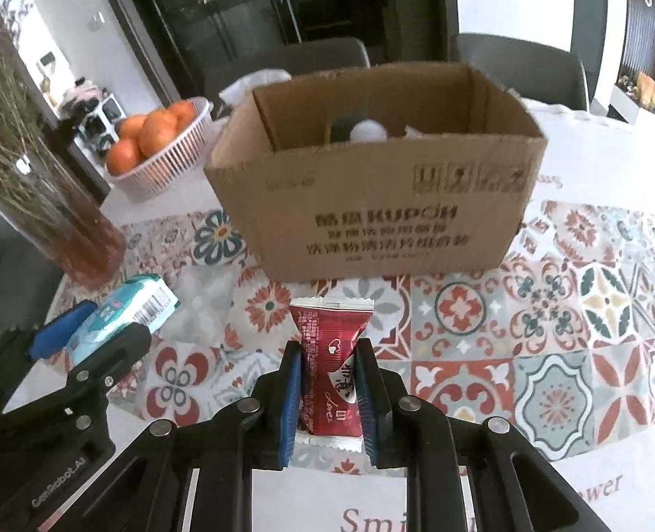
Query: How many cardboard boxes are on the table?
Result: One
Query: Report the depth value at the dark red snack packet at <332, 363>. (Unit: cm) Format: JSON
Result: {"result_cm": 11}
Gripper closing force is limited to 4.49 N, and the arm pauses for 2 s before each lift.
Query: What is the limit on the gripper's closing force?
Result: The gripper's closing force is limited to 4.49 N.
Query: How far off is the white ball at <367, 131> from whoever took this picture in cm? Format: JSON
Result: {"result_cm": 26}
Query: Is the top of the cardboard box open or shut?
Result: Open
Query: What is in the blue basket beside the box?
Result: The basket is white, not blue; it holds orange fruit.
